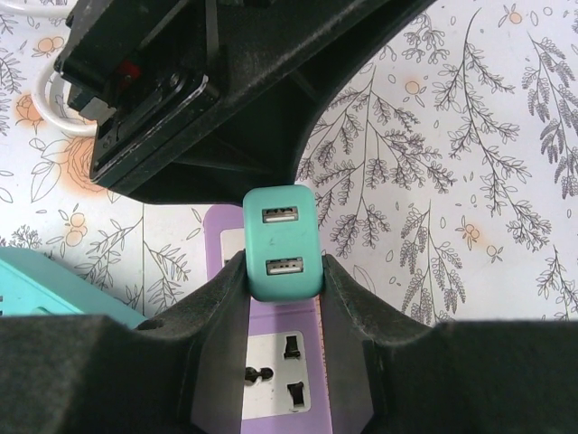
Tell me how wide the teal plug is.
About 2.5cm.

In the real world, how long is the teal plug?
About 4.0cm.

How far back from the lens is the teal plug?
About 12.1cm.

